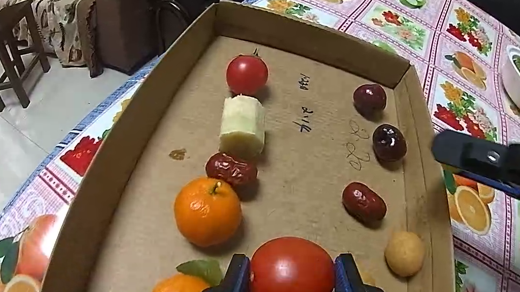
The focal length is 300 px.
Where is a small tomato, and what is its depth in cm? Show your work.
Location: (247, 74)
Endpoints: (225, 73), (268, 77)
Apparent size = √((268 - 225)² + (77 - 73)²) = 43 px
Actual size ≈ 3.2 cm
Depth = focal length · actual size / apparent size = 300 · 3.2 / 43 = 22.3 cm
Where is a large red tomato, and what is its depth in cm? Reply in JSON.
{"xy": [292, 275], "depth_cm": 10.5}
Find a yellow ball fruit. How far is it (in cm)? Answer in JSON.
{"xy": [403, 253], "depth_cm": 16.8}
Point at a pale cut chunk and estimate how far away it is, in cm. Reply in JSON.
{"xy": [242, 126], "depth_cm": 17.3}
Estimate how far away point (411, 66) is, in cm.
26.4
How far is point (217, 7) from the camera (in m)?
0.243
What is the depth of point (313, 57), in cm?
27.8
